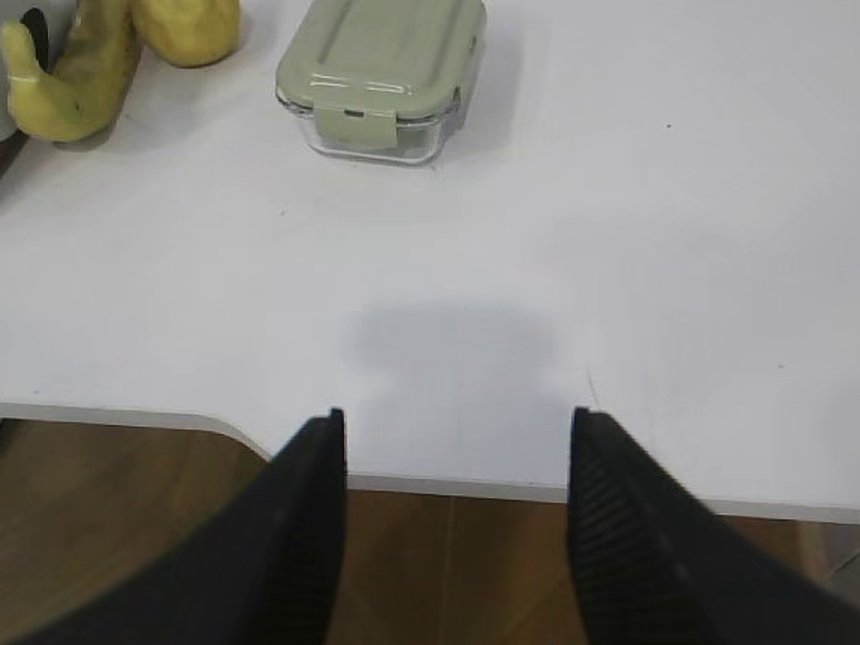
Question: If I poke the banana at x=63, y=107 on its left side, will it slide toward the centre of the photo?
Answer: yes

Question: If you cut the photo in half but wanted to keep the pear at x=186, y=17, which half would you throw away, right or left?
Answer: right

Question: If the banana at x=63, y=107 is the target, which direction of camera turn would worsen the aim, left or right?
Answer: right

Question: The pear at x=186, y=17 would fall on which page of a book spread, left or right, if the image is printed mirrored?
Answer: right

